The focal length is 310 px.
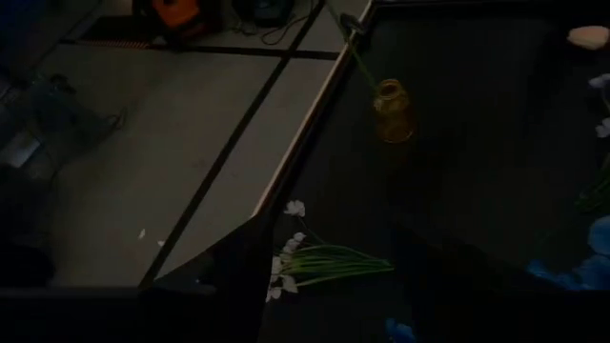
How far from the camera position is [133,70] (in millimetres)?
2710

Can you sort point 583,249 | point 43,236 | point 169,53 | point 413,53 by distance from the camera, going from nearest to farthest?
point 583,249 → point 413,53 → point 43,236 → point 169,53

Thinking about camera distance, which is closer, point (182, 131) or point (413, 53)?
point (413, 53)

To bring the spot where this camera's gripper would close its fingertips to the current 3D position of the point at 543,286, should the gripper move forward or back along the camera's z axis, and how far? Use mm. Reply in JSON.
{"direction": "back", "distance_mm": 50}

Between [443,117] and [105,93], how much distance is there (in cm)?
297.7

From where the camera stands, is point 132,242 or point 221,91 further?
point 221,91

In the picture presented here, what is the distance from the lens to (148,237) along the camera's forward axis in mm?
1666

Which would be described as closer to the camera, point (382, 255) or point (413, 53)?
point (382, 255)

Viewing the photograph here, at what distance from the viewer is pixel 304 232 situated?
469mm

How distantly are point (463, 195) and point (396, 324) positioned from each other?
0.629 ft

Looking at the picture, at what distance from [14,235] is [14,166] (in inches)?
26.31

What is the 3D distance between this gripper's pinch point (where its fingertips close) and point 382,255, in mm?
332

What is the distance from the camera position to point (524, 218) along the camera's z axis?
38.0 cm

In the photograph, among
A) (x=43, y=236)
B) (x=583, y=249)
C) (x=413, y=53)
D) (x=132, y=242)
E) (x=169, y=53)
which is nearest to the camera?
(x=583, y=249)

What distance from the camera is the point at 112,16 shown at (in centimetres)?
326.4

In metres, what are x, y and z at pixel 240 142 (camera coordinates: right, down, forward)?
(-0.393, -0.190, 1.829)

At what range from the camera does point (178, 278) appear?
6.2 cm

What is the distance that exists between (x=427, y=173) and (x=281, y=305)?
281mm

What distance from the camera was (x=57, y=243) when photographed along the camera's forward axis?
1.876m

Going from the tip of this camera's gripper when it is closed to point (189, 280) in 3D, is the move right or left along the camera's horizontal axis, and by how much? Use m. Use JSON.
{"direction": "left", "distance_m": 0.033}

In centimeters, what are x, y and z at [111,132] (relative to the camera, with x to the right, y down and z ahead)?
(-147.9, -31.5, 232.2)

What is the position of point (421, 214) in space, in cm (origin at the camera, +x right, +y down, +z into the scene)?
(15.9, 5.6, 42.6)

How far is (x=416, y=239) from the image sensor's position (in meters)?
0.084

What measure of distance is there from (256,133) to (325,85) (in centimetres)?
126.8

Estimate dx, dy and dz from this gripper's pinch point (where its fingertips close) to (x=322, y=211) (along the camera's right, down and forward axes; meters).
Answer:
(0.014, 0.039, 0.370)

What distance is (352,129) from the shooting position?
1.785ft

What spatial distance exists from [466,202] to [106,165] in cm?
236.4
